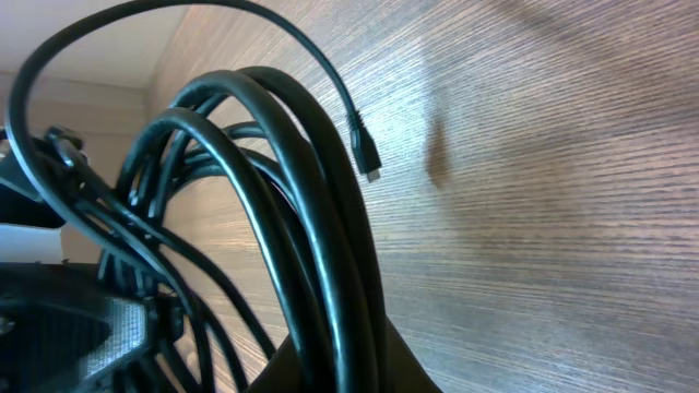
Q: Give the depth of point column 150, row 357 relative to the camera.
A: That's 0.13 m.
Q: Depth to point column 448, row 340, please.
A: 0.23 m, roughly.
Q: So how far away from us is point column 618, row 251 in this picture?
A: Looks like 0.15 m.
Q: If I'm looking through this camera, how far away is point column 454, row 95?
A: About 0.21 m.
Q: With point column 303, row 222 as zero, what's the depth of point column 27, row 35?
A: Depth difference is 0.50 m.
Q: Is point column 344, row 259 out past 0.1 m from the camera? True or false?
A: False
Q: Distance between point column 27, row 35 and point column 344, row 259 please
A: 0.77 m
